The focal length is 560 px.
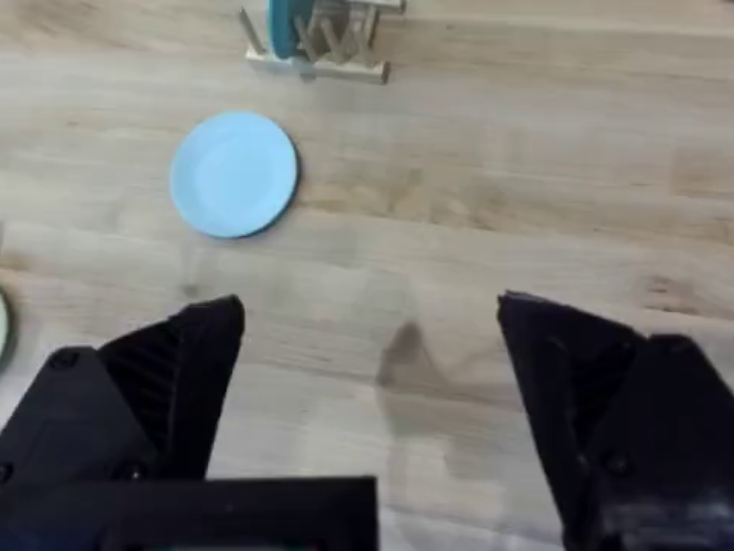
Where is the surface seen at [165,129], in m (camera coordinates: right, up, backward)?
(-0.185, 0.134, -0.512)

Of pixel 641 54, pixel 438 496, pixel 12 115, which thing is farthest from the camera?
pixel 12 115

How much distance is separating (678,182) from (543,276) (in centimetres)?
12.6

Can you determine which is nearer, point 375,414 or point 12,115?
point 375,414

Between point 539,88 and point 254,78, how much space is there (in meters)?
0.250

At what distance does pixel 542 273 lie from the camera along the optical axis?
43.8cm

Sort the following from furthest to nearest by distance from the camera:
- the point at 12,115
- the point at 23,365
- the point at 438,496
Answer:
the point at 12,115, the point at 23,365, the point at 438,496

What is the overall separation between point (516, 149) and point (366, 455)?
27.3 centimetres

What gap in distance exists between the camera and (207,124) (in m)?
0.497

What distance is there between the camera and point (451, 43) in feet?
1.580

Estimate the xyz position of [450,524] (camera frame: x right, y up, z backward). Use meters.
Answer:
(0.062, -0.186, -0.420)

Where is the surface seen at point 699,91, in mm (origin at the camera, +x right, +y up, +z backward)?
(264, 147, -441)

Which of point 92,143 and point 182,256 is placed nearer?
point 182,256

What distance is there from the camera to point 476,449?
425mm

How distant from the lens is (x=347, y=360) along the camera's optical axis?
0.451 metres

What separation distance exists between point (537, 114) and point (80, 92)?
424 mm

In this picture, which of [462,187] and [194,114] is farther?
[194,114]

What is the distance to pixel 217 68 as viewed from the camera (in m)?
0.514

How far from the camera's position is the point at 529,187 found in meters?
0.450

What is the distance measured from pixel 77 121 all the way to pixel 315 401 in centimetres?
34.9

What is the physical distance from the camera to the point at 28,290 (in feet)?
1.666

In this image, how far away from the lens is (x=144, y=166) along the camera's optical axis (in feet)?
1.671

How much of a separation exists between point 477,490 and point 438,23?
388 millimetres
